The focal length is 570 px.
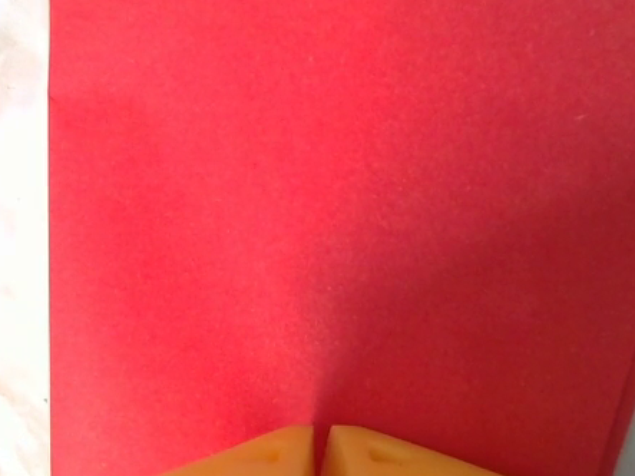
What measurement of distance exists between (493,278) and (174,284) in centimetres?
5.4

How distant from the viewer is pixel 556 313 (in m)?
0.066

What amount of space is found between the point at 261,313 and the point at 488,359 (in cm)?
3.5

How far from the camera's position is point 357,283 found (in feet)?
0.257

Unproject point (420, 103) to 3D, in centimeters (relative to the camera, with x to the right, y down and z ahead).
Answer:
(1.3, -1.6, 6.8)

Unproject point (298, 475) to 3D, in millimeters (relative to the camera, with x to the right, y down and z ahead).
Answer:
(-2, 31, 72)

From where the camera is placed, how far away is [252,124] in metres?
0.081

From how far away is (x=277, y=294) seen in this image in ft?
0.282

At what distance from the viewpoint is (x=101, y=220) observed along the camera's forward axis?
0.334 feet

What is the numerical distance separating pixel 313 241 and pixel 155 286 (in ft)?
0.112

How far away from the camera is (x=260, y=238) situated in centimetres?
8.5

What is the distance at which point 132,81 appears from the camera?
0.296ft

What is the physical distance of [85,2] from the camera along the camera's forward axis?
0.299ft

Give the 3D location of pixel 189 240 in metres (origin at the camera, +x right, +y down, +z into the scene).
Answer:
(-0.021, 0.000, 0.092)

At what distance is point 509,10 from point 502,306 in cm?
3.4

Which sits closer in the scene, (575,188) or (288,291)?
(575,188)

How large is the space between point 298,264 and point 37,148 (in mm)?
61

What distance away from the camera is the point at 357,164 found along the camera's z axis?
0.244 ft

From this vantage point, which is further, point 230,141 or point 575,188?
point 230,141

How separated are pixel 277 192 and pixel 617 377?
0.050 metres
